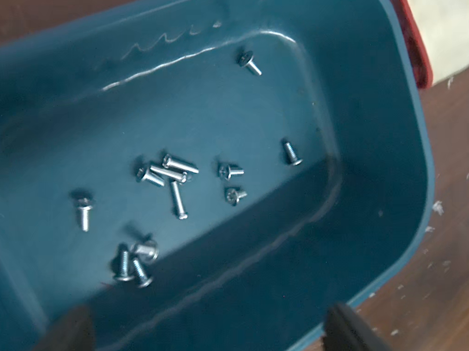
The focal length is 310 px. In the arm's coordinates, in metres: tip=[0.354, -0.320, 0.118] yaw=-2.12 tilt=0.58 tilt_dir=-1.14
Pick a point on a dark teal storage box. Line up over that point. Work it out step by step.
Dark teal storage box: at (39, 120)
Spot straight below the gripper: (148, 235)
Offset right in the image ≈ -0.058 m
Offset up in the image ≈ 0.063 m
Image right, in the arm's axes = (cos(yaw), sin(yaw)) = (cos(-2.12), sin(-2.12)) = (-0.522, -0.853)
Image up, in the arm's axes = (-sin(yaw), cos(yaw)) = (0.853, -0.522)
Move = offset right × image right + offset up × image up = -0.058 × (-0.522, -0.853) + 0.063 × (0.853, -0.522) = (0.084, 0.017) m
Target = tip + move = (0.354, -0.320) + (0.084, 0.017) = (0.438, -0.303) m
Distance to move = √(0.084² + 0.017²) = 0.086 m
Lined up before the move (within 0.02 m)? 0.086 ≥ 0.02, so no
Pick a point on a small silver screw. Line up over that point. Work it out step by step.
Small silver screw: at (174, 184)
Spot straight below the gripper: (148, 235)
Offset right in the image ≈ 0.016 m
Offset up in the image ≈ 0.027 m
Image right, in the arm's axes = (cos(yaw), sin(yaw)) = (cos(-2.12), sin(-2.12)) = (-0.522, -0.853)
Image up, in the arm's axes = (-sin(yaw), cos(yaw)) = (0.853, -0.522)
Move = offset right × image right + offset up × image up = 0.016 × (-0.522, -0.853) + 0.027 × (0.853, -0.522) = (0.015, -0.028) m
Target = tip + move = (0.354, -0.320) + (0.015, -0.028) = (0.369, -0.348) m
Distance to move = √(0.015² + (-0.028)²) = 0.032 m
Lined up before the move (within 0.02 m)? 0.032 ≥ 0.02, so no
